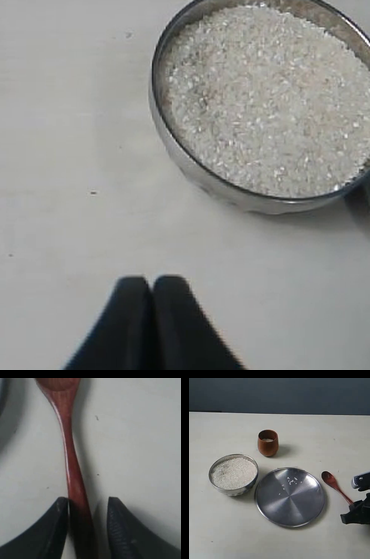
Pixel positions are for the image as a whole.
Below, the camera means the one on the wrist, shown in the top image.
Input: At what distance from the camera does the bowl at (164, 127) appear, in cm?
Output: 31.6 cm
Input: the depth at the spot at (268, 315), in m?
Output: 0.359 m
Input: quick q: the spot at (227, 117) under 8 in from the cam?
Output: no
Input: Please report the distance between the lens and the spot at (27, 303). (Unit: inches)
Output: 13.1 in
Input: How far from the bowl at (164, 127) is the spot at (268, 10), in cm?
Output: 11.3 cm
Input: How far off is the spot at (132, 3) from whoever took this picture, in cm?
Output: 42.5 cm
